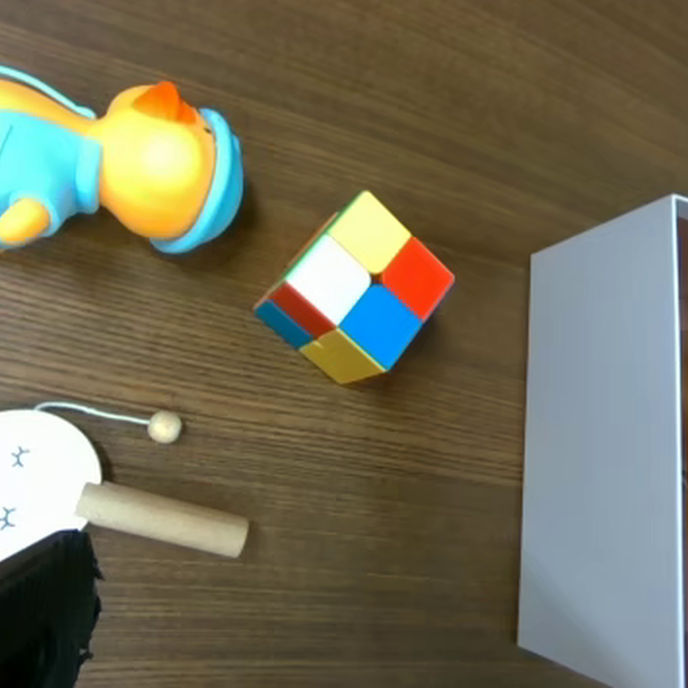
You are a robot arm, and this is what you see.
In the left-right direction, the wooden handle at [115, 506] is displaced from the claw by 9.7 centimetres left.
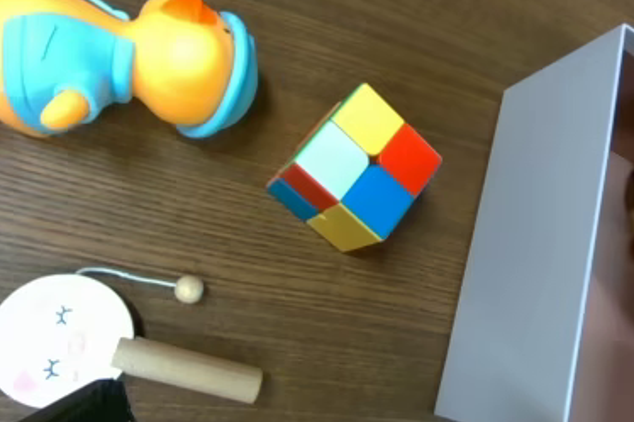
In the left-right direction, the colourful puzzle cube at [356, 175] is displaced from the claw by 1.5 centimetres left.
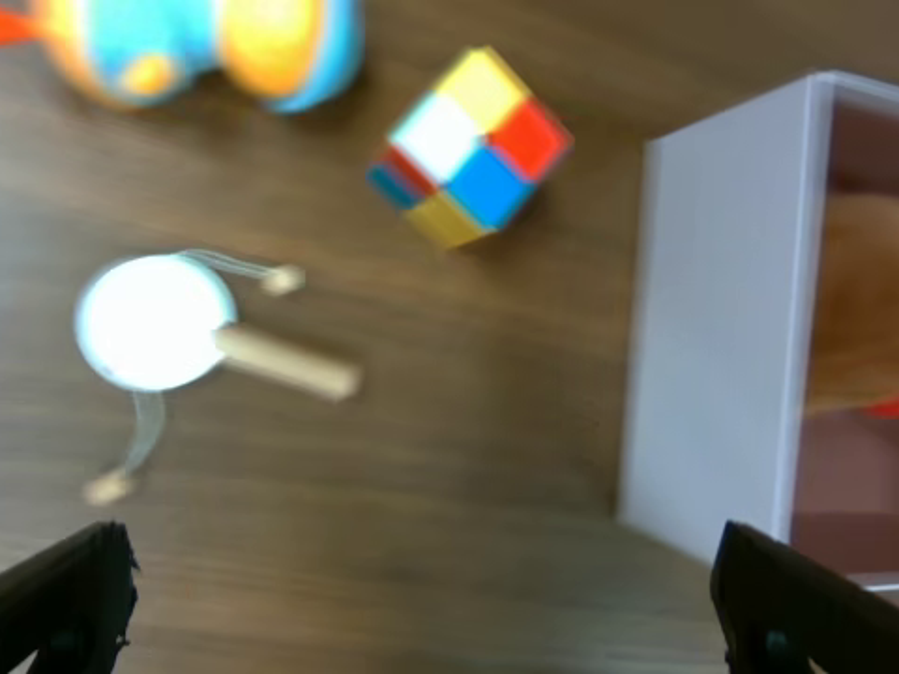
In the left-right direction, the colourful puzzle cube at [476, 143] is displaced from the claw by 1.9 centimetres right.
